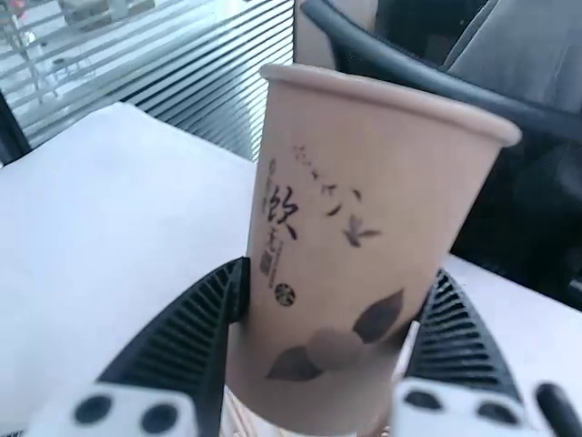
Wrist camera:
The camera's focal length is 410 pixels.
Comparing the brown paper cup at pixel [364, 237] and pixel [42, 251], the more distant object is pixel [42, 251].
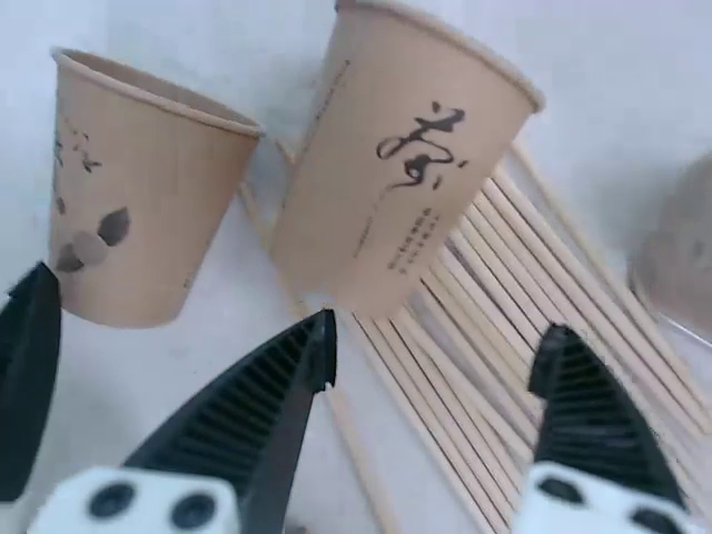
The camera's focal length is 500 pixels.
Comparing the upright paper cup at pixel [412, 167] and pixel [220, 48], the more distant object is pixel [220, 48].
